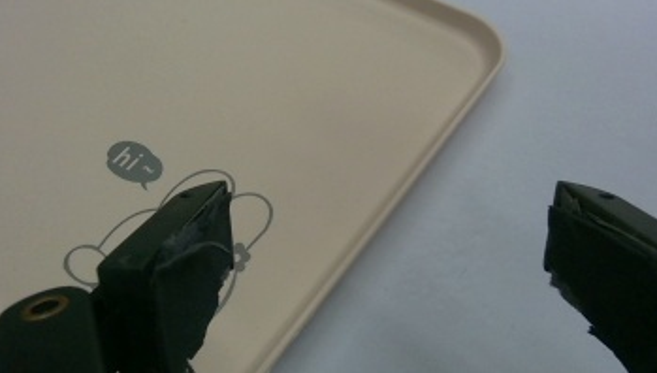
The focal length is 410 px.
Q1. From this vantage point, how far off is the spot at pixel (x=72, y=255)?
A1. Approximately 175mm.

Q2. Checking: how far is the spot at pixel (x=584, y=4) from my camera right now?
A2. Approximately 259mm.

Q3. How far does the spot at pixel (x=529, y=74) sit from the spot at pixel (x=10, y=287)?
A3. Approximately 268mm.

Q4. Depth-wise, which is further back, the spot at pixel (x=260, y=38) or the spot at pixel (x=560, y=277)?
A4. The spot at pixel (x=260, y=38).

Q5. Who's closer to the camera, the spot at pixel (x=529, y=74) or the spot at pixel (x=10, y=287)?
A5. The spot at pixel (x=10, y=287).

